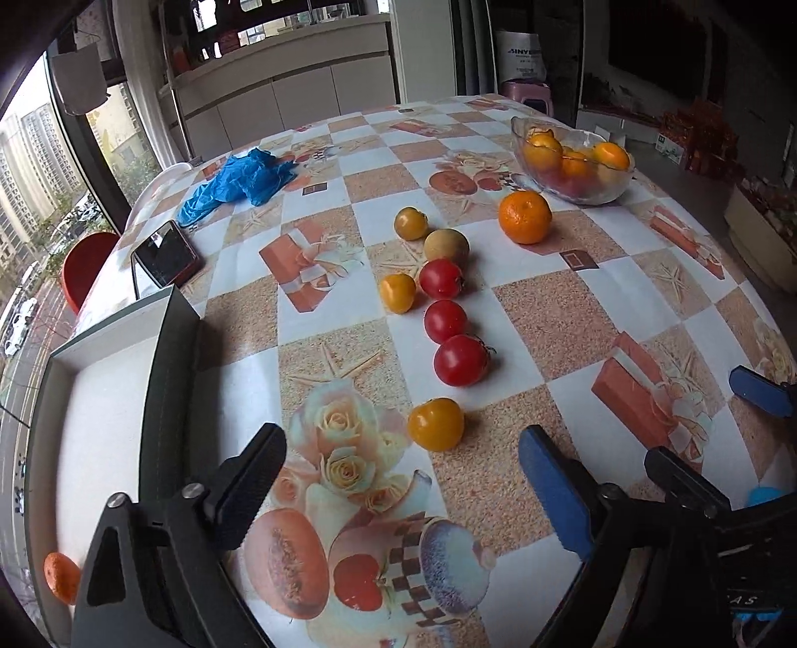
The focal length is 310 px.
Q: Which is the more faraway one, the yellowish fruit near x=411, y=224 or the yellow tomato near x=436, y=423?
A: The yellowish fruit.
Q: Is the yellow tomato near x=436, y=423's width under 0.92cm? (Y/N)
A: N.
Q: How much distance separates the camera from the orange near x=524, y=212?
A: 17cm.
